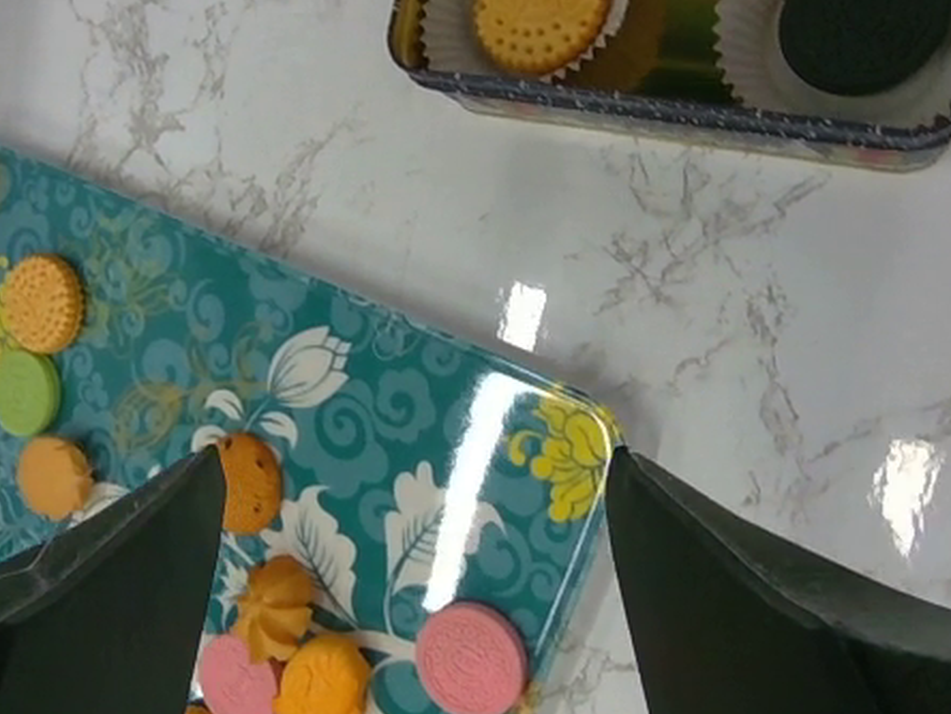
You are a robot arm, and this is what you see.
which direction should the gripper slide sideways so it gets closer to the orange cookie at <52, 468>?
left

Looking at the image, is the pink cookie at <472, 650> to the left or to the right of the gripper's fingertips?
right

